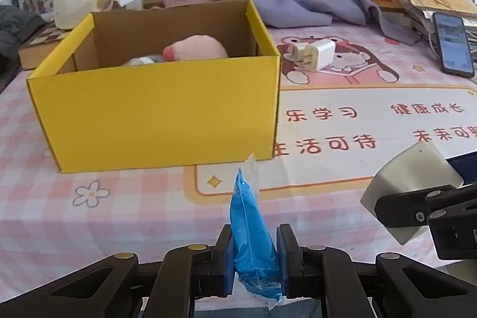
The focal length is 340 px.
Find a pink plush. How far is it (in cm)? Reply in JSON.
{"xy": [197, 48], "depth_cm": 40.8}
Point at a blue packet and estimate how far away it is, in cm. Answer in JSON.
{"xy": [251, 228], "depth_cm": 12.8}
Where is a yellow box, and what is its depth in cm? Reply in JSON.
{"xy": [164, 105], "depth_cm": 29.9}
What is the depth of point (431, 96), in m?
0.498
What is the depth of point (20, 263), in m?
0.310
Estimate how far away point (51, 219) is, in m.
0.281
